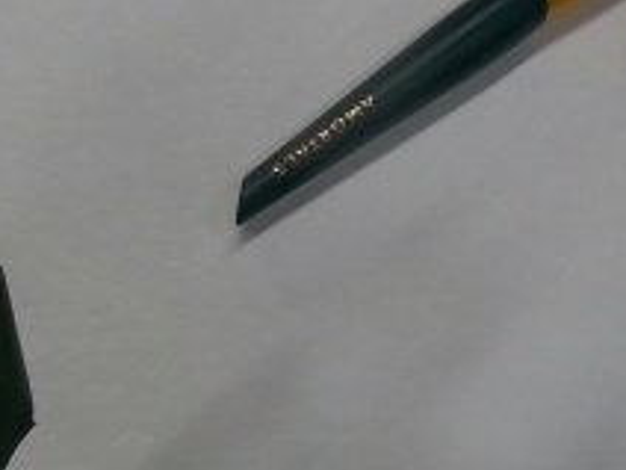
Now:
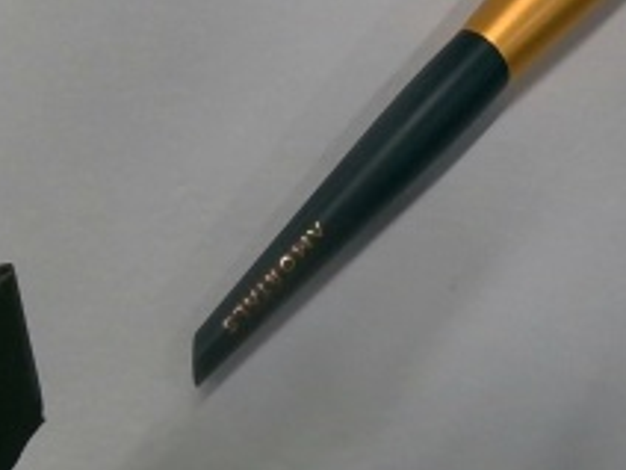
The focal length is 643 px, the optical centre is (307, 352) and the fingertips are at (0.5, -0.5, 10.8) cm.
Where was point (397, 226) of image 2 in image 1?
[437, 127]
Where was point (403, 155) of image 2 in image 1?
[452, 55]
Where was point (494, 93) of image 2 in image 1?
[533, 26]
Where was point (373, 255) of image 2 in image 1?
[413, 147]
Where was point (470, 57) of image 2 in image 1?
out of view
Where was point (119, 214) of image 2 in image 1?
[189, 80]
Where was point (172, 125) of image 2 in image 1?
[248, 17]
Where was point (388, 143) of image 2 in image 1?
[440, 43]
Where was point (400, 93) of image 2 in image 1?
[453, 10]
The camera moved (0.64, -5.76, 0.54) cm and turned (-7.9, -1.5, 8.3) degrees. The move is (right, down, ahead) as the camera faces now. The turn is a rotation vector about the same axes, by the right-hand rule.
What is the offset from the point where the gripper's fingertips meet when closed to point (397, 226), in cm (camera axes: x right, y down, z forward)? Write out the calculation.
In image 1: (437, 127)
Lens distortion: small
Without the rotation = (437, 127) rotated by (7.9, 1.5, -8.3) degrees = (420, 1)
Disparity in y = 1 − 226 = -225 px
Pixels from centre = 1 − 352 = -351 px
Depth = (focal length × move down − pixels from centre × move ahead) ÷ disparity = (643 × (-5.76) − (-351) × 0.54) ÷ (-225) = (-3703.68 − (-189.54)) ÷ (-225) = -3514.14 ÷ (-225) = 15.6 cm
Right of the camera = (x − centre x) × depth ÷ focal length = (397 − 307) × 15.6 ÷ 643 = 2.2 cm
Down from the camera = (y − centre y) × depth ÷ focal length = (226 − 352) × 15.6 ÷ 643 = -3.1 cm
From the fingertips = (right, down, depth) − fingertips = (2.2, -3.1, 15.6) − (0.5, -0.5, 10.8) = (1.7, -2.6, 4.8) cm
Between the fingers? no
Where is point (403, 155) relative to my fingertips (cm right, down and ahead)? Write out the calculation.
In image 1: (452, 55)
Lens distortion: small
Without the rotation = (452, 55) rotated by (7.9, 1.5, -8.3) degrees = (427, -84)
Disparity in y = -84 − 155 = -239 px
Pixels from centre = -84 − 352 = -436 px
Depth = (focal length × move down − pixels from centre × move ahead) ÷ disparity = (643 × (-5.76) − (-436) × 0.54) ÷ (-239) = (-3703.68 − (-235.44)) ÷ (-239) = -3468.24 ÷ (-239) = 14.5 cm
Right of the camera = (x − centre x) × depth ÷ focal length = (403 − 307) × 14.5 ÷ 643 = 2.2 cm
Down from the camera = (y − centre y) × depth ÷ focal length = (155 − 352) × 14.5 ÷ 643 = -4.4 cm
From the fingertips = (right, down, depth) − fingertips = (2.2, -4.4, 14.5) − (0.5, -0.5, 10.8) = (1.7, -3.9, 3.7) cm
Between the fingers? no
